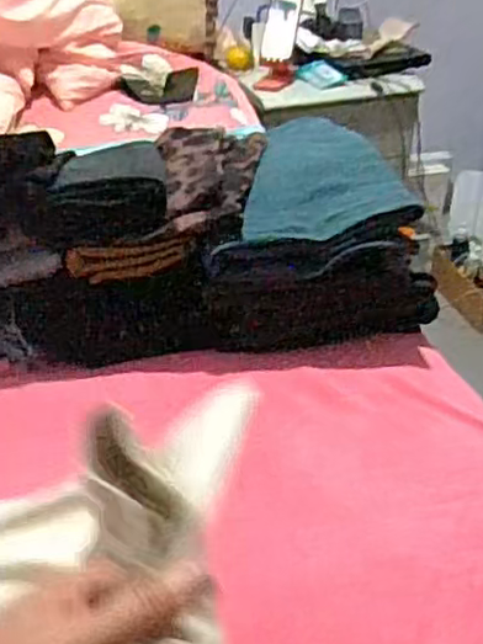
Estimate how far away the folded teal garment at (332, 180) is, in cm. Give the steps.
Edges: (244, 211), (422, 211)
Actual span: about 21.6 cm
Span in pixels = 422 - 244 = 178 px
Focal length: about 750 px
Distance from the camera = focal length * actual span / span in pixels = 750 * 21.6 / 178 = 91.0 cm
